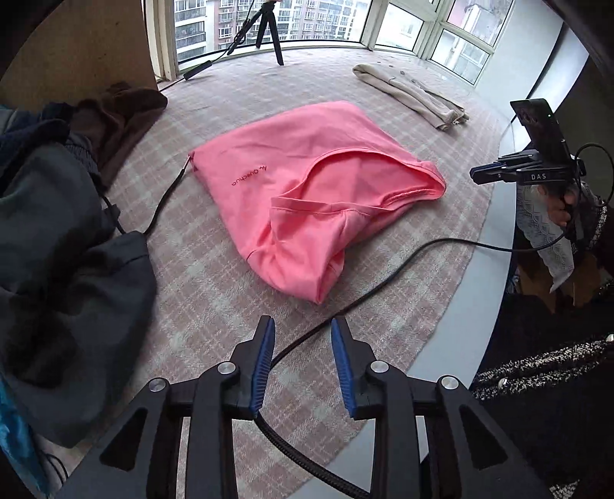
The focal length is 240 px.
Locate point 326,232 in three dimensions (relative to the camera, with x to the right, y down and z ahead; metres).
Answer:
(0.017, -0.020, 0.172)

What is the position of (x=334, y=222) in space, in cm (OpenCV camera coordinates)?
(2.3, -2.8, 17.7)

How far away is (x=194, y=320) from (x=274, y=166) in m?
0.156

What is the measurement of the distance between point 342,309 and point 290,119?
21.7cm

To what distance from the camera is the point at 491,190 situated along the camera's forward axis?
12.65 inches

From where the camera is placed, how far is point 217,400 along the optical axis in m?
0.059

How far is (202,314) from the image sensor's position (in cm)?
17.1

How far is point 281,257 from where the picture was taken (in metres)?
0.170

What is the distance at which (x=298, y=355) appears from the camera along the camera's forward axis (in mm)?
168

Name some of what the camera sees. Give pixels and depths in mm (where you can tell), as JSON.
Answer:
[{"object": "black cable", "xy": [387, 282]}, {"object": "checked cloth", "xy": [215, 283], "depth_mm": 184}]

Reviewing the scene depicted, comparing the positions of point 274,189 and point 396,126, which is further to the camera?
point 396,126

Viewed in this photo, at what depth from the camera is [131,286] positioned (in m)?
0.156

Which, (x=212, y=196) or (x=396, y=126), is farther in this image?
(x=396, y=126)

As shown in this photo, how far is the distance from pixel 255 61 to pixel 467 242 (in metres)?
0.613

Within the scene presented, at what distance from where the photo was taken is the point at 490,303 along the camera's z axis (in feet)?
0.689

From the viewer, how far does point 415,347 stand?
7.03 inches

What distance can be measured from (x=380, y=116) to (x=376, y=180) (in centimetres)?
22.6
